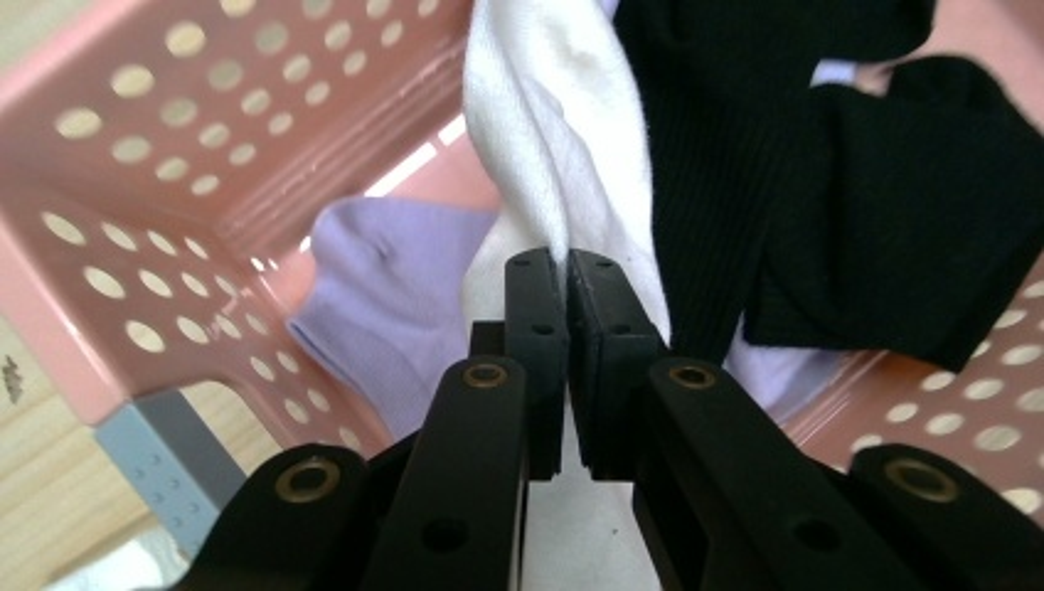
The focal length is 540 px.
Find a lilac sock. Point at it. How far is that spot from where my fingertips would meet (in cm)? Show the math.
Where the fingertips would meet: pixel (569, 305), depth ≈ 11.2 cm
Lilac sock: pixel (377, 326), depth ≈ 17.9 cm
Forward = object depth - fingertip depth = 17.9 - 11.2 = 6.7 cm
Right of the fingertips ≈ -5.8 cm
Down from the fingertips ≈ 0.8 cm
Straight-line distance = √(forward² + right² + down²) = √(6.7² + (-5.8)² + 0.8²) = 8.9 cm
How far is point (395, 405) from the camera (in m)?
0.175
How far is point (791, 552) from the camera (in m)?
0.048
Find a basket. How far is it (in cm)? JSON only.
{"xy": [200, 116], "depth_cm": 14.1}
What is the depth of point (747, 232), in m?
0.165
